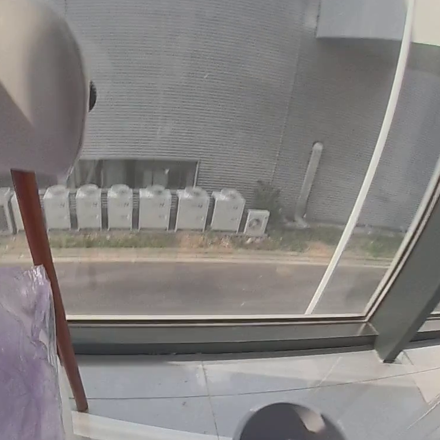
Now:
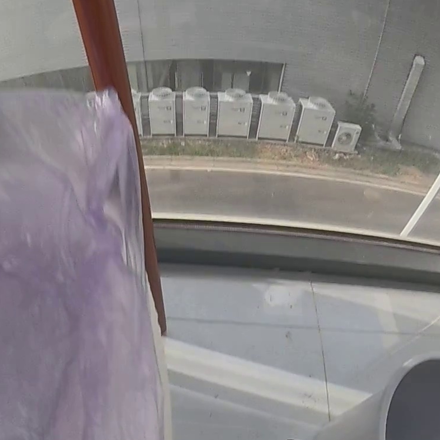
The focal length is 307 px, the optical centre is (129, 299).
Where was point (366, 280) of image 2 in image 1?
[248, 353]
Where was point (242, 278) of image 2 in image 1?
[146, 363]
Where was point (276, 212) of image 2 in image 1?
[169, 309]
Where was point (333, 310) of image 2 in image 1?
[221, 380]
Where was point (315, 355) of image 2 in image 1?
[208, 416]
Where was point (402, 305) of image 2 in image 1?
[280, 369]
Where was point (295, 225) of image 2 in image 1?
[186, 318]
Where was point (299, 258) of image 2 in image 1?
[190, 343]
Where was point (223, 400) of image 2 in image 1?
out of view
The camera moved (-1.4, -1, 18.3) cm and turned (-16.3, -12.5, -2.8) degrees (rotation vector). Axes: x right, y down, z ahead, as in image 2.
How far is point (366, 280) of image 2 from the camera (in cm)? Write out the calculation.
Match in image 1: (248, 353)
Lens distortion: too large to triangulate
Depth ≈ 59.7 cm
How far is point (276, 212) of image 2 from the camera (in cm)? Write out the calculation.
Match in image 1: (169, 309)
Lens distortion: too large to triangulate
Depth ≈ 60.4 cm
